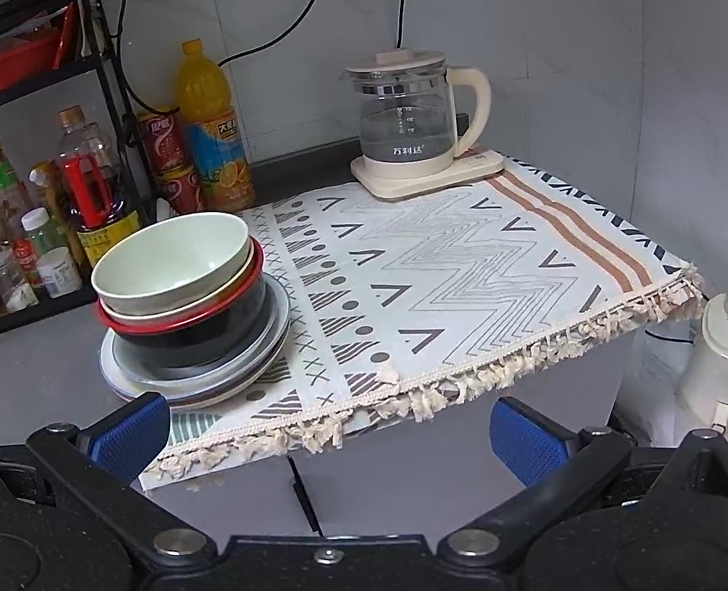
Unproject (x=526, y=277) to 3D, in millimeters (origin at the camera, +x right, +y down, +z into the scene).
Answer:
(172, -18, 510)

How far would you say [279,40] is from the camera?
0.710 metres

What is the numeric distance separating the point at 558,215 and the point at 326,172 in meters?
0.393

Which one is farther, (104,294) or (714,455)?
(104,294)

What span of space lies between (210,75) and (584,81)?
29.73 inches

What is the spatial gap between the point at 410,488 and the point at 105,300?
394 millimetres

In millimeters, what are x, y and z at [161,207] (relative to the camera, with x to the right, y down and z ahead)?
(-289, -125, 668)

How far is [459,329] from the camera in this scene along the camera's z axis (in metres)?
0.469

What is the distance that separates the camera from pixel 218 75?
64.5cm

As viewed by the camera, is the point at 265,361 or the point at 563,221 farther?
the point at 563,221

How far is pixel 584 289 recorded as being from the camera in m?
0.476

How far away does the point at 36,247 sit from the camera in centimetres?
58.1

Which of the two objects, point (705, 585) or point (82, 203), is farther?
point (82, 203)

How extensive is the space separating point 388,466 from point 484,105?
1.674 ft

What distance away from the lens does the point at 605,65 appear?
0.911 metres

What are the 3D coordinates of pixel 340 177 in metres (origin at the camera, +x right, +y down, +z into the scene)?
(-0.037, -0.189, 0.790)

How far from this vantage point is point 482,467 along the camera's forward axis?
22.44 inches

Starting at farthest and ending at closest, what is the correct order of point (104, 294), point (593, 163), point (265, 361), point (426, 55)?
point (593, 163)
point (426, 55)
point (265, 361)
point (104, 294)

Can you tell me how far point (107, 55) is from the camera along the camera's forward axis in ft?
1.960

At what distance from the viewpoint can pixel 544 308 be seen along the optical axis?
467 mm

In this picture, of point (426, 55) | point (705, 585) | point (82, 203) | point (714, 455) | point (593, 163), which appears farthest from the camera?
point (593, 163)

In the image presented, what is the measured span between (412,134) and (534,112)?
0.406 m

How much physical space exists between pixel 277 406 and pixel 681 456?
0.386 m
